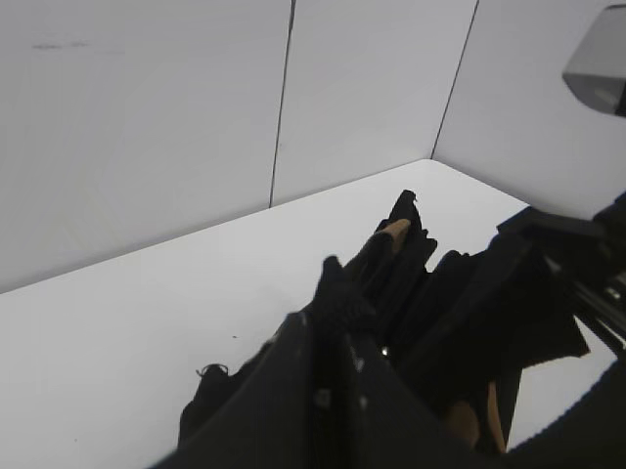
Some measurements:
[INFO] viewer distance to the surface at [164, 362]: 42 centimetres
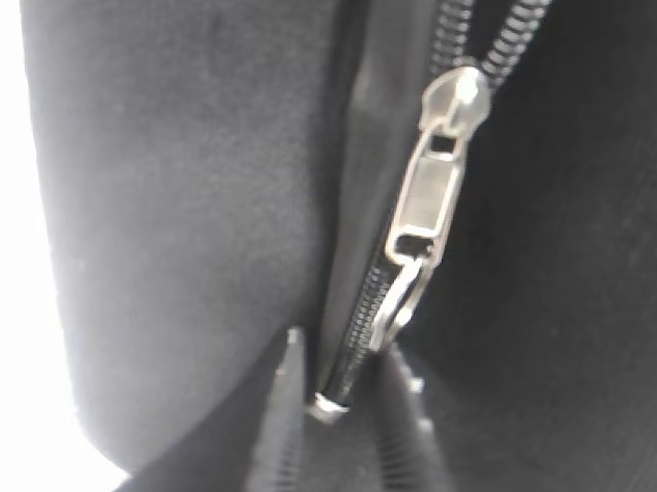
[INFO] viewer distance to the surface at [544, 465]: 10 centimetres
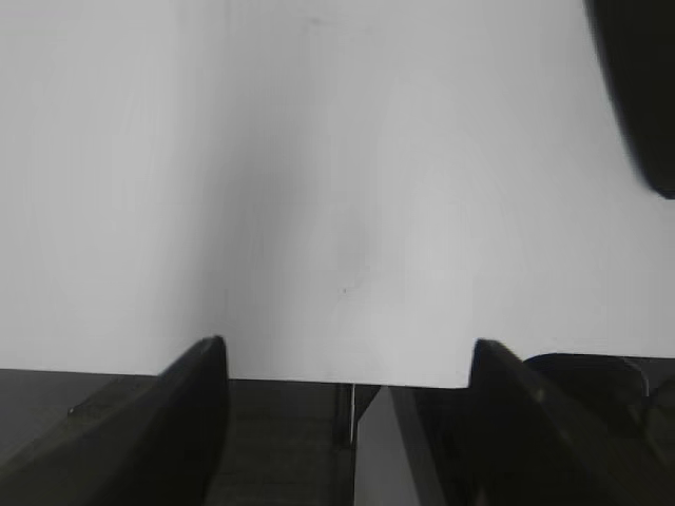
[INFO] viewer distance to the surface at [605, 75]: 29 centimetres
